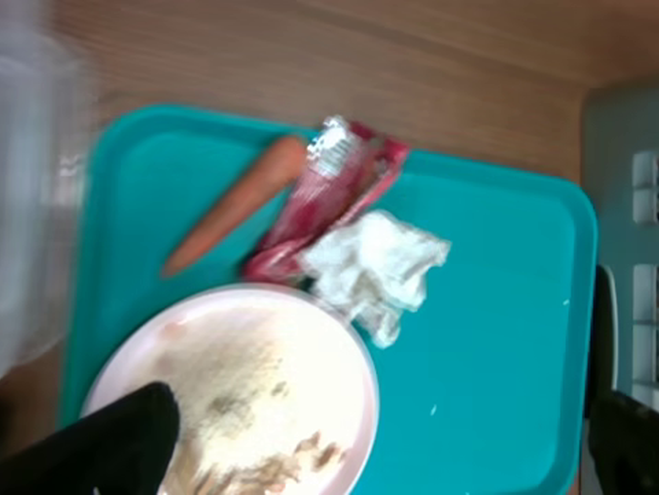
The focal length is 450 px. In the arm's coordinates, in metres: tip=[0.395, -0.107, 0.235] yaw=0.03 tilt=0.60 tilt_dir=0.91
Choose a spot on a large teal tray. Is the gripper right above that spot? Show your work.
Large teal tray: at (481, 370)
Where the gripper would land: (252, 297)
Error right in the picture ≈ 0.196 m
Error up in the picture ≈ -0.074 m
Picture right, in the arm's axes = (cos(yaw), sin(yaw)) = (cos(0.03), sin(0.03)) = (1.000, 0.030)
Picture up, in the arm's axes = (-sin(yaw), cos(yaw)) = (-0.030, 1.000)
Move = error right × picture right + error up × picture up = 0.196 × (1.000, 0.030) + (-0.074) × (-0.030, 1.000) = (0.198, -0.068) m
Target = tip + move = (0.395, -0.107) + (0.198, -0.068) = (0.593, -0.175) m
Length of the move = √(0.198² + (-0.068)²) = 0.209 m
Lined up (within 0.02 m)? 0.209 ≥ 0.02, so no
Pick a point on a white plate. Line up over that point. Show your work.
White plate: at (229, 297)
Where the gripper would land: (252, 297)
Error right in the picture ≈ -0.014 m
Error up in the picture ≈ 0.000 m
Picture right, in the arm's axes = (cos(yaw), sin(yaw)) = (cos(0.03), sin(0.03)) = (1.000, 0.030)
Picture up, in the arm's axes = (-sin(yaw), cos(yaw)) = (-0.030, 1.000)
Move = error right × picture right + error up × picture up = -0.014 × (1.000, 0.030) + 0.000 × (-0.030, 1.000) = (-0.014, 0.000) m
Target = tip + move = (0.395, -0.107) + (-0.014, 0.000) = (0.381, -0.107) m
Length of the move = √((-0.014)² + 0.000²) = 0.014 m
Lined up before moving (within 0.02 m)? 0.014 < 0.02, so yes
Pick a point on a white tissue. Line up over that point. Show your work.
White tissue: at (371, 260)
Where the gripper would land: (252, 297)
Error right in the picture ≈ 0.076 m
Error up in the picture ≈ 0.025 m
Picture right, in the arm's axes = (cos(yaw), sin(yaw)) = (cos(0.03), sin(0.03)) = (1.000, 0.030)
Picture up, in the arm's axes = (-sin(yaw), cos(yaw)) = (-0.030, 1.000)
Move = error right × picture right + error up × picture up = 0.076 × (1.000, 0.030) + 0.025 × (-0.030, 1.000) = (0.075, 0.027) m
Target = tip + move = (0.395, -0.107) + (0.075, 0.027) = (0.470, -0.080) m
Length of the move = √(0.075² + 0.027²) = 0.080 m
Lined up before moving (within 0.02 m)? 0.080 ≥ 0.02, so no
